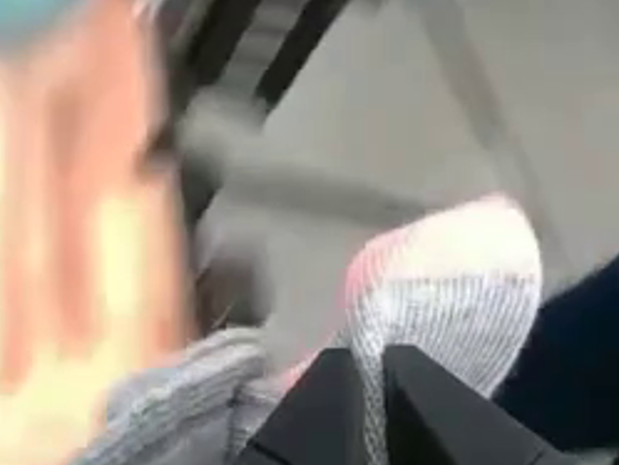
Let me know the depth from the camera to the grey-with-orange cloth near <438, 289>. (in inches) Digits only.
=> 4.6
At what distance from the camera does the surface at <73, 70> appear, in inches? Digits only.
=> 23.0
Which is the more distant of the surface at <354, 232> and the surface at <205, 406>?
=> surface at <354, 232>
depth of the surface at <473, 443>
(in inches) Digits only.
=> 3.0
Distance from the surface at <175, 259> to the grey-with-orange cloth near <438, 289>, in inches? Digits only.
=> 16.7
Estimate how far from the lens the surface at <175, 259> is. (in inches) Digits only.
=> 20.8
